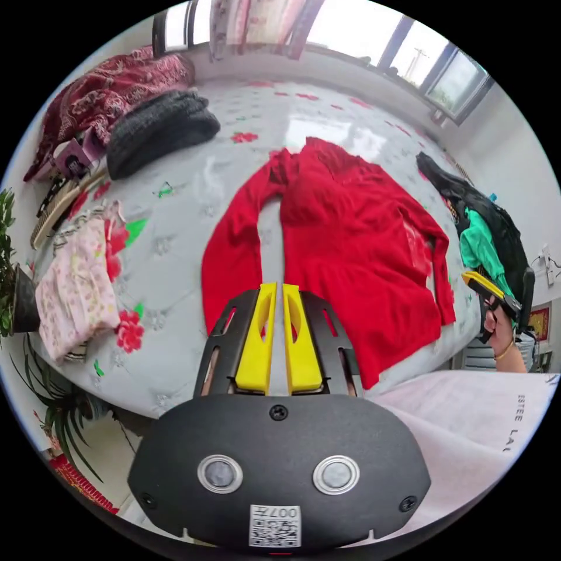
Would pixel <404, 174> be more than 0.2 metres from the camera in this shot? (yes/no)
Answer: Yes
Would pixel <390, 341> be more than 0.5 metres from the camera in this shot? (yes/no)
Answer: No
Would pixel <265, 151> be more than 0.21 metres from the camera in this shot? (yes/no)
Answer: Yes
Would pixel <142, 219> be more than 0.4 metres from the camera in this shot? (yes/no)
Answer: No
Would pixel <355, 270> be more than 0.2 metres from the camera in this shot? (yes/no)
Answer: Yes
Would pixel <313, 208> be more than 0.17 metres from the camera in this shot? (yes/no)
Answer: Yes
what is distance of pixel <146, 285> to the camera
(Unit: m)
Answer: 0.210 metres.
